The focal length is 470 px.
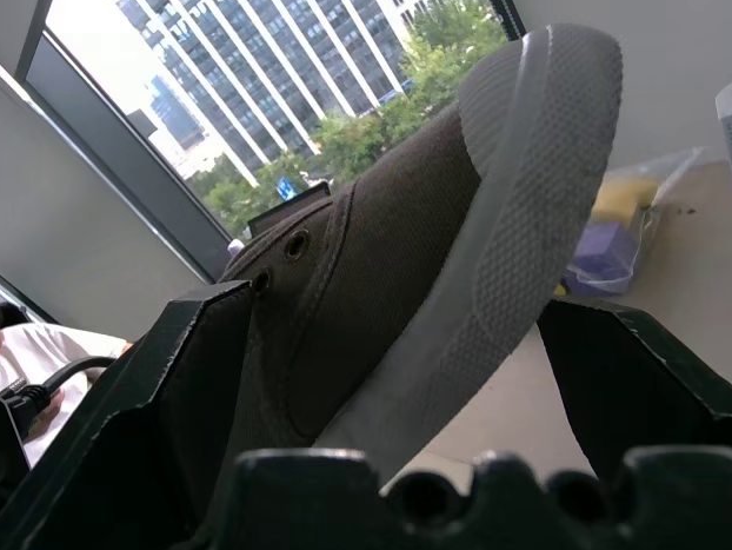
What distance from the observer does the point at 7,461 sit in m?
0.158

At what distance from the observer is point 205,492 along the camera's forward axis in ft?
0.223

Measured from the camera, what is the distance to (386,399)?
0.087m

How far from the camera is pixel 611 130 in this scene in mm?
80

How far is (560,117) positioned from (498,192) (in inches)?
0.63

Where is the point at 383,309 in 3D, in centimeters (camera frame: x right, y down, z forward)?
(0.3, 0.7, 9.2)

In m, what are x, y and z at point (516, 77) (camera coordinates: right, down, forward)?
(0.028, -0.037, 0.086)

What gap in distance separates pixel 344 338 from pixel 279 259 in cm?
2.6

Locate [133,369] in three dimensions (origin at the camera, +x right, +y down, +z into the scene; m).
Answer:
(-0.031, 0.013, 0.062)

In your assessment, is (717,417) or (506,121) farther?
(506,121)

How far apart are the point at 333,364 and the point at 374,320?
1.3cm

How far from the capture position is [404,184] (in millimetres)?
97

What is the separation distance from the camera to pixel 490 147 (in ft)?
0.283

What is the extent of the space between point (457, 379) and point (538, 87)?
0.174 ft

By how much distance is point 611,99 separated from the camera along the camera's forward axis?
0.265 feet

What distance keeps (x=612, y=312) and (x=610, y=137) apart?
3.0 cm

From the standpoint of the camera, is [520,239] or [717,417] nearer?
[717,417]

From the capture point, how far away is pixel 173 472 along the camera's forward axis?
6.1 centimetres

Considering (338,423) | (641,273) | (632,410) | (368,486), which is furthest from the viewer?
(641,273)

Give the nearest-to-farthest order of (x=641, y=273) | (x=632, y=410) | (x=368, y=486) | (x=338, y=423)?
(x=368, y=486)
(x=632, y=410)
(x=338, y=423)
(x=641, y=273)

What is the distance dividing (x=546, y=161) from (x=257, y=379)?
0.072 metres

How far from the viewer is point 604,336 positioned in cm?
7.6

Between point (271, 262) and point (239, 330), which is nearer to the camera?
point (239, 330)
